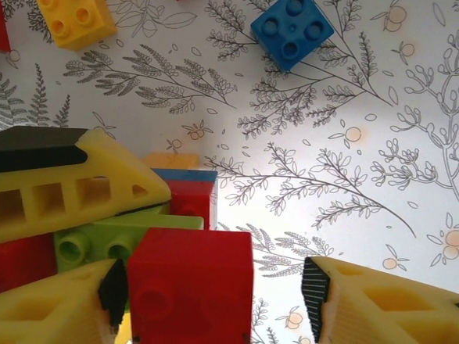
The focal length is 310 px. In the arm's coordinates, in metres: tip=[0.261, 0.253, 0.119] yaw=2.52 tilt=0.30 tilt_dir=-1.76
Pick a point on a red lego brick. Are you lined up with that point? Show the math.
Red lego brick: pixel (190, 277)
Spot straight below the gripper: (214, 272)
Offset right in the picture ~ -0.004 m
Offset up in the picture ~ 0.009 m
Picture right, in the arm's axes = (cos(yaw), sin(yaw)) = (cos(2.52), sin(2.52)) = (-0.813, 0.582)
Picture up, in the arm's axes = (-sin(yaw), cos(yaw)) = (-0.582, -0.813)
Move = offset right * picture right + offset up * picture up = -0.004 * (-0.813, 0.582) + 0.009 * (-0.582, -0.813) = (-0.002, -0.010) m
New position = tip + move = (0.261, 0.253) + (-0.002, -0.010) = (0.259, 0.243) m
Distance to move = sqrt((-0.002)**2 + (-0.010)**2) = 0.010 m
Lined up (within 0.02 m)? 0.010 < 0.02, so yes
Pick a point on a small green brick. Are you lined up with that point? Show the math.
Small green brick: pixel (110, 238)
Spot straight below the gripper: (214, 272)
Offset right in the picture ~ -0.033 m
Offset up in the picture ~ 0.010 m
Picture right, in the arm's axes = (cos(yaw), sin(yaw)) = (cos(2.52), sin(2.52)) = (-0.813, 0.582)
Picture up, in the arm's axes = (-sin(yaw), cos(yaw)) = (-0.582, -0.813)
Move = offset right * picture right + offset up * picture up = -0.033 * (-0.813, 0.582) + 0.010 * (-0.582, -0.813) = (0.021, -0.027) m
New position = tip + move = (0.261, 0.253) + (0.021, -0.027) = (0.282, 0.226) m
Distance to move = sqrt(0.021**2 + (-0.027)**2) = 0.034 m
Lined up (within 0.02 m)? 0.034 >= 0.02, so no
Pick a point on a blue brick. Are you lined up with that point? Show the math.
Blue brick: pixel (292, 27)
Spot straight below the gripper: (214, 272)
Offset right in the picture ~ 0.032 m
Offset up in the picture ~ 0.091 m
Picture right, in the arm's axes = (cos(yaw), sin(yaw)) = (cos(2.52), sin(2.52)) = (-0.813, 0.582)
Picture up, in the arm's axes = (-sin(yaw), cos(yaw)) = (-0.582, -0.813)
Move = offset right * picture right + offset up * picture up = 0.032 * (-0.813, 0.582) + 0.091 * (-0.582, -0.813) = (-0.079, -0.055) m
New position = tip + move = (0.261, 0.253) + (-0.079, -0.055) = (0.182, 0.198) m
Distance to move = sqrt((-0.079)**2 + (-0.055)**2) = 0.096 m
Lined up (within 0.02 m)? 0.096 >= 0.02, so no
